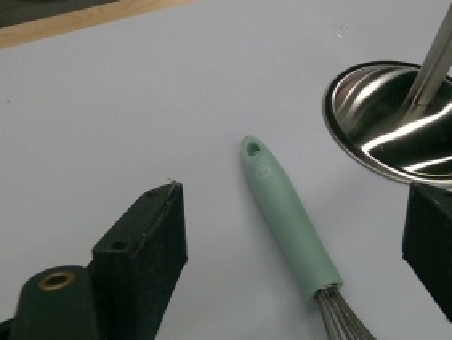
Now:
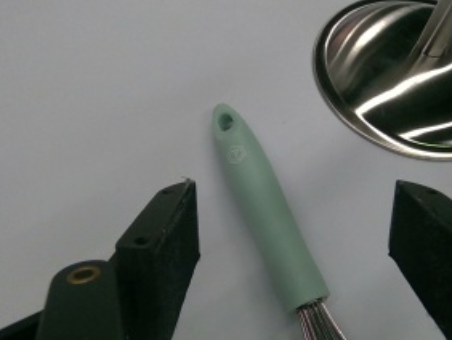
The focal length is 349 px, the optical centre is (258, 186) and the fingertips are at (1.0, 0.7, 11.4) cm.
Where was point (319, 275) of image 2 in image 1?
[333, 265]
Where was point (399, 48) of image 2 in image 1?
[395, 100]
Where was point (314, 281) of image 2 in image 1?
[329, 269]
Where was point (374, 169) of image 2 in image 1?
[379, 191]
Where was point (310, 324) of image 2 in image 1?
[329, 310]
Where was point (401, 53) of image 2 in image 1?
[396, 103]
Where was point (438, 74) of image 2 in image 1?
[429, 121]
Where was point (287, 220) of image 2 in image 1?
[306, 222]
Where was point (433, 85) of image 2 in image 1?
[424, 129]
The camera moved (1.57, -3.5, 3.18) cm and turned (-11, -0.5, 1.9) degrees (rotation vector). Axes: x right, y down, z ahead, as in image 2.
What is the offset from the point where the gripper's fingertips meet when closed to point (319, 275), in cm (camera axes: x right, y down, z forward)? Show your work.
In image 1: (333, 265)
Lens distortion: small
With the camera's turn undone = (333, 265) rotated by (11, 0.5, -1.9) degrees = (336, 194)
Parallax in y = 194 - 275 = -81 px
Pixels from centre = 194 - 186 = 8 px
Depth = (focal length * move down - pixels from centre * move ahead) / parallax = (349 * (-3.5) - 8 * 3.18) / (-81) = (-1221.5 - 25.44) / (-81) = -1246.94 / (-81) = 15.4 cm
Right of the camera = (x - centre x) * depth / focal length = (319 - 258) * 15.4 / 349 = 2.7 cm
Down from the camera = (y - centre y) * depth / focal length = (275 - 186) * 15.4 / 349 = 3.9 cm
From the fingertips = (right, down, depth) - fingertips = (2.7, 3.9, 15.4) - (1.0, 0.7, 11.4) = (1.7, 3.2, 4.0) cm
Between the fingers? no
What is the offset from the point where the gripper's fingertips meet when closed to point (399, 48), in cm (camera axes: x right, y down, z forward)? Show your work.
In image 1: (395, 100)
Lens distortion: small
With the camera's turn undone = (395, 100) rotated by (11, 0.5, -1.9) degrees = (404, 19)
Parallax in y = 19 - 48 = -29 px
Pixels from centre = 19 - 186 = -167 px
Depth = (focal length * move down - pixels from centre * move ahead) / parallax = (349 * (-3.5) - (-167) * 3.18) / (-29) = (-1221.5 - (-531.06)) / (-29) = -690.44 / (-29) = 23.8 cm
Right of the camera = (x - centre x) * depth / focal length = (399 - 258) * 23.8 / 349 = 9.6 cm
Down from the camera = (y - centre y) * depth / focal length = (48 - 186) * 23.8 / 349 = -9.4 cm
From the fingertips = (right, down, depth) - fingertips = (9.6, -9.4, 23.8) - (1.0, 0.7, 11.4) = (8.6, -10.1, 12.4) cm
Between the fingers? no
